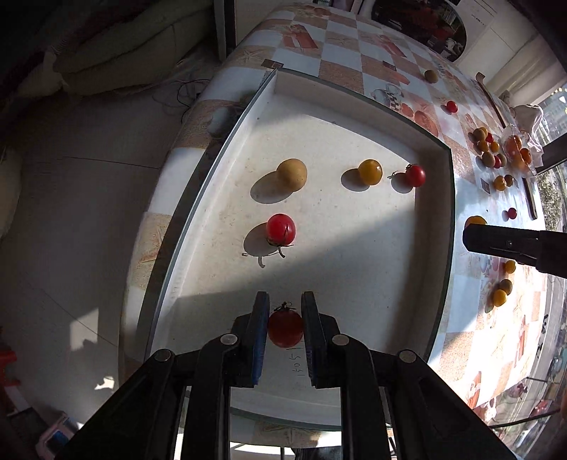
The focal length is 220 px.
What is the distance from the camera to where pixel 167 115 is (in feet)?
2.601

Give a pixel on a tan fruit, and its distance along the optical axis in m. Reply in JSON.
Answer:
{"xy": [292, 173], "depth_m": 0.156}

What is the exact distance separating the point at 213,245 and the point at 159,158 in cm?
83.5

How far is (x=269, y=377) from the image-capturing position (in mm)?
150

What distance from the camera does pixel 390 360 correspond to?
0.230 feet

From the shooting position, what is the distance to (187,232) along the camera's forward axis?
0.450 feet

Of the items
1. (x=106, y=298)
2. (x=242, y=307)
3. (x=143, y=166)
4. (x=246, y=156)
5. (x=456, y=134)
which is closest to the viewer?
(x=242, y=307)

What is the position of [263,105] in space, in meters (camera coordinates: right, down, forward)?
(-0.022, -0.136, 0.187)

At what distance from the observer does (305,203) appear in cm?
17.8

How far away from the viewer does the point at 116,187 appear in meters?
0.718

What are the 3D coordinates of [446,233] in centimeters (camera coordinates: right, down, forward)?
(15.1, -0.8, 16.6)

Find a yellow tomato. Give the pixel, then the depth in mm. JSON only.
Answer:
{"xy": [370, 172], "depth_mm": 172}

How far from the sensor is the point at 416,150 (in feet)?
0.674

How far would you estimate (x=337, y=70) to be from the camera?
8.82 inches

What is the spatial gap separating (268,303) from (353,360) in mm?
62

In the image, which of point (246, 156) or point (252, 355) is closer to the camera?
point (252, 355)

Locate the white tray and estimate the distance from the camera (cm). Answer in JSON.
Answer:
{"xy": [354, 95], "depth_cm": 17.5}

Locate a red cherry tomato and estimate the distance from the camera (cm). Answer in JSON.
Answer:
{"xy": [285, 329], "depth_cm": 11.6}

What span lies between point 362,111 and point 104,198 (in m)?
1.016

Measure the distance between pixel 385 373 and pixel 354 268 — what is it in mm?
112

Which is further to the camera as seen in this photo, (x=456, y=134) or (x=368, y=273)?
(x=456, y=134)
